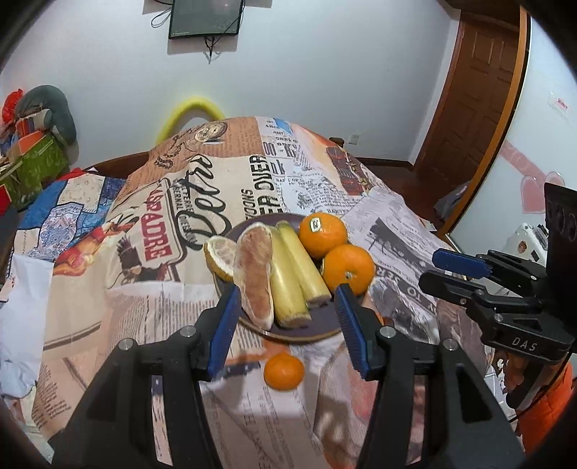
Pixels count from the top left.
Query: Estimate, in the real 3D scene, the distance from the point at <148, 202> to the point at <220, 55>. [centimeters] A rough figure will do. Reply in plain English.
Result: My estimate is 115 centimeters.
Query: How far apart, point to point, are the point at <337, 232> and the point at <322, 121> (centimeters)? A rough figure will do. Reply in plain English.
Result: I'd say 152 centimeters.
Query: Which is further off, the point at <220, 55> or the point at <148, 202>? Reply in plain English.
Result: I think the point at <220, 55>.
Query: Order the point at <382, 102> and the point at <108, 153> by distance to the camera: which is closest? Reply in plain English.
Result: It looks like the point at <108, 153> is nearer.
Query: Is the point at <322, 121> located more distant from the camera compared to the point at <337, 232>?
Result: yes
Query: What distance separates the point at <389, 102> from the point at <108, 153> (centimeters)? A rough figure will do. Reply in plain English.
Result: 222 centimeters
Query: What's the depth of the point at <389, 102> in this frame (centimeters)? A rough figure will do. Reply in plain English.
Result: Its depth is about 154 centimeters.
